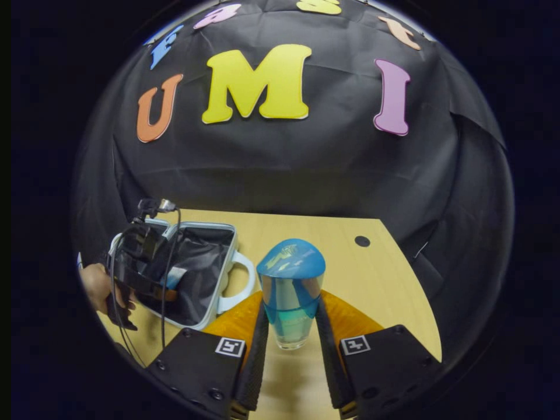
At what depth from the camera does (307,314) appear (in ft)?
0.358

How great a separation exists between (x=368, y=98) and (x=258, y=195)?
1.869 feet

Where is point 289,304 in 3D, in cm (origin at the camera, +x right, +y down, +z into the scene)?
(0.5, 6.4, 10.1)

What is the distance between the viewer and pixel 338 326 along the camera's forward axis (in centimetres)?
8.1

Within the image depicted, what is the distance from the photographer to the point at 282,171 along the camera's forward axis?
0.667 meters

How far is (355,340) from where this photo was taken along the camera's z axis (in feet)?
0.197

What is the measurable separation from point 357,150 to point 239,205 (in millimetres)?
502

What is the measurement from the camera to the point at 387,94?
470 mm

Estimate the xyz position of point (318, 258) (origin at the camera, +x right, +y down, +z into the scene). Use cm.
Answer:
(2.2, 3.1, 10.5)

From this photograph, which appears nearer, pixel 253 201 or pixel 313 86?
pixel 313 86

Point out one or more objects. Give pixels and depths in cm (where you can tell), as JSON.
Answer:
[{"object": "blue cap", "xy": [291, 285], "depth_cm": 9.5}, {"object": "suitcase", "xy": [229, 263]}, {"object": "table", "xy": [378, 285], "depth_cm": 41.9}]

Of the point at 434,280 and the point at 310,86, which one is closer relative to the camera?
the point at 310,86

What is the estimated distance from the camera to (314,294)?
0.338ft

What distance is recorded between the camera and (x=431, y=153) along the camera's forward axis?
56.2 cm

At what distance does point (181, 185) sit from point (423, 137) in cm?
100.4

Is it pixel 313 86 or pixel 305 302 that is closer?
pixel 305 302

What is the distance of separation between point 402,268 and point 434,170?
19.69 inches

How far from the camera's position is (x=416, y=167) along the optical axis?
0.603 metres
